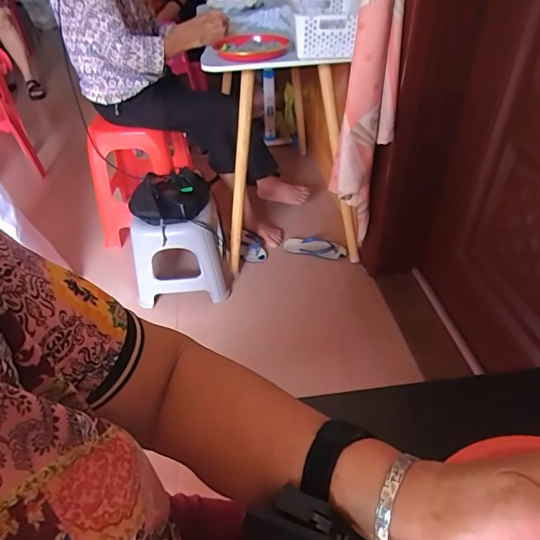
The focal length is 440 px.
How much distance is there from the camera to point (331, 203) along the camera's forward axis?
2.088m

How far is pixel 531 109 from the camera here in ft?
3.557

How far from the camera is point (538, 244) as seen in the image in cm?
102.3

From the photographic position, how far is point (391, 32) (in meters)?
1.031

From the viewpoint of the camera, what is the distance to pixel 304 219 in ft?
7.034

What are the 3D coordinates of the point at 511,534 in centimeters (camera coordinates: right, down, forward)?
(10.9, 11.9, 19.9)

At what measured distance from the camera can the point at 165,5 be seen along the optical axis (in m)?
1.970

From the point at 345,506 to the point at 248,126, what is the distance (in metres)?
1.336

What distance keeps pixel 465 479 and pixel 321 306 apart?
1399mm

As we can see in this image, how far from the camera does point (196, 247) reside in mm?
1390

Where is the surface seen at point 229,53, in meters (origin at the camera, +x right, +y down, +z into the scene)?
(-0.111, -0.600, 1.221)

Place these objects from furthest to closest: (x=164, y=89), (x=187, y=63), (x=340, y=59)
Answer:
(x=187, y=63) → (x=164, y=89) → (x=340, y=59)

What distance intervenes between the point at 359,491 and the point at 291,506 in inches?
1.62

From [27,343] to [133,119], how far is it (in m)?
1.387

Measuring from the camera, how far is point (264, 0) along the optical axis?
5.461 ft

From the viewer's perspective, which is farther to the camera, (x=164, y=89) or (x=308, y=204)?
(x=308, y=204)

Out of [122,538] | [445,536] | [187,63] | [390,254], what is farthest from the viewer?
[187,63]

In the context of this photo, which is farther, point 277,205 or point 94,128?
point 277,205

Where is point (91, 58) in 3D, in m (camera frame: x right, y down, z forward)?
(-0.544, -0.644, 1.340)

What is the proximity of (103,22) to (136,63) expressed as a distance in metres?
0.126

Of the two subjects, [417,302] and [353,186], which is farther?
[417,302]

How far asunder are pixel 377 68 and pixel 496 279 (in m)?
0.638

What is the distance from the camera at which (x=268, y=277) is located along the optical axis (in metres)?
1.705
